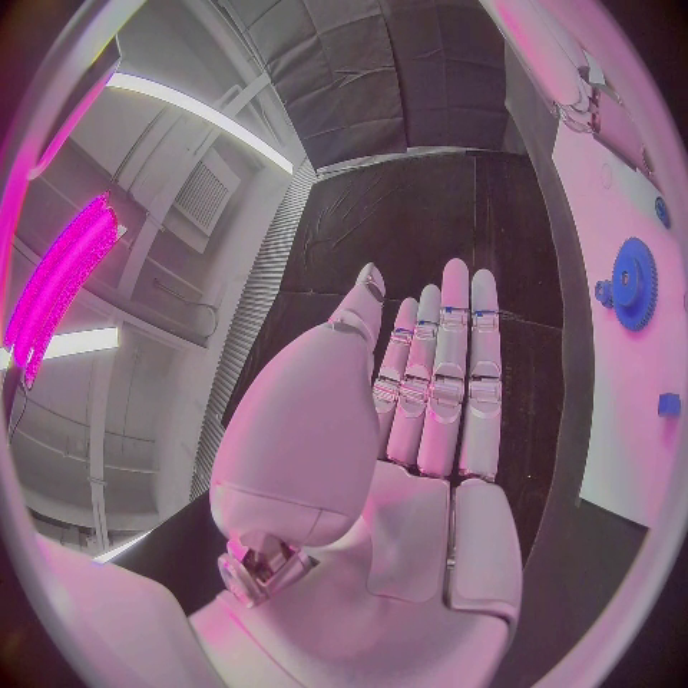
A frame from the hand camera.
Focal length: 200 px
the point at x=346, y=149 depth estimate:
42.1in
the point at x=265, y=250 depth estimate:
55.3in
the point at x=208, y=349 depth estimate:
55.7in
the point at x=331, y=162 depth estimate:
46.4in
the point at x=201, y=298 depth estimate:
61.1in
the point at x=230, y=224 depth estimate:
66.4in
